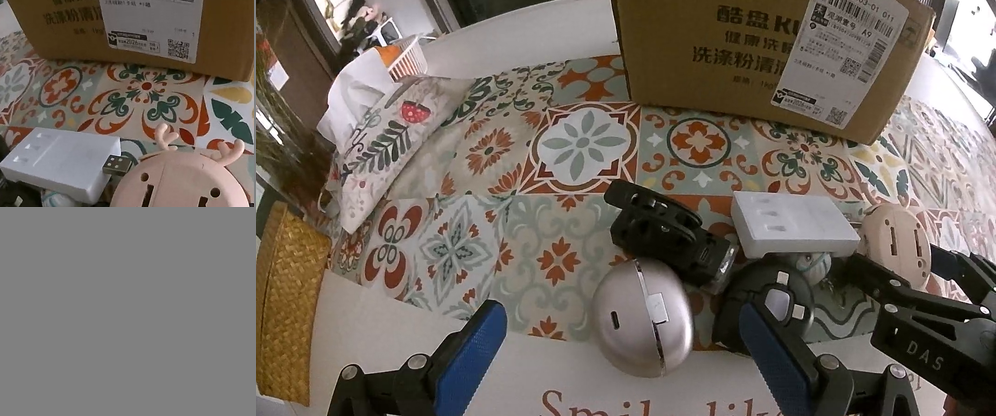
pixel (177, 85) or the pink round gadget @ (172, 196) nearer camera:
The pink round gadget @ (172, 196)
pixel (163, 115) camera range:
0.161 m
spatial distance pixel (163, 115) to the pink round gadget @ (172, 196):
0.080 m
estimated depth of pixel (141, 122):
0.162 m
pixel (26, 84) camera depth:
0.243 m
sensor-to-pixel (162, 196) distance:
0.089 m
